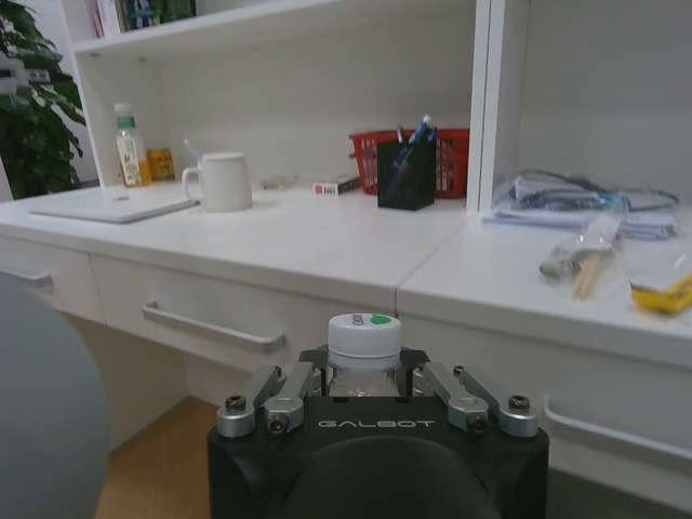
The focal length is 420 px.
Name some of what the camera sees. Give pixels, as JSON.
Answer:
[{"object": "white cap", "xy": [363, 344]}]

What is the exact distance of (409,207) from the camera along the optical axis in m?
0.70

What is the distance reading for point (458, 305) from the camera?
35.8 cm

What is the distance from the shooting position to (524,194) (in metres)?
0.63

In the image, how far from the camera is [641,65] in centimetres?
67.5

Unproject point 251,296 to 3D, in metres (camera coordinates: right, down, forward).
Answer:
(-0.101, 0.038, 0.478)

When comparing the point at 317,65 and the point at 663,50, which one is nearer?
the point at 663,50

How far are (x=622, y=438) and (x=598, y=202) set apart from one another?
0.36m

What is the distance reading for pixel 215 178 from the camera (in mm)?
724

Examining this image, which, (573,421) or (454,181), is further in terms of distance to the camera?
(454,181)

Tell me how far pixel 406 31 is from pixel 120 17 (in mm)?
686

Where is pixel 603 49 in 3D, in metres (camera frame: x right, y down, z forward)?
(0.434, -0.354, 0.693)

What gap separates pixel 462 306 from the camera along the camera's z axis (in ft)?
1.17

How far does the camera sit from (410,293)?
380mm

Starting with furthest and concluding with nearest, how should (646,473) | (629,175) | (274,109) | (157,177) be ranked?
(157,177), (274,109), (629,175), (646,473)

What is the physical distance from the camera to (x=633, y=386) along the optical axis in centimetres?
30.8

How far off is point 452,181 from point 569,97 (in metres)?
0.25

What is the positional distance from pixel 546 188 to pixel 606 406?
38.5 centimetres
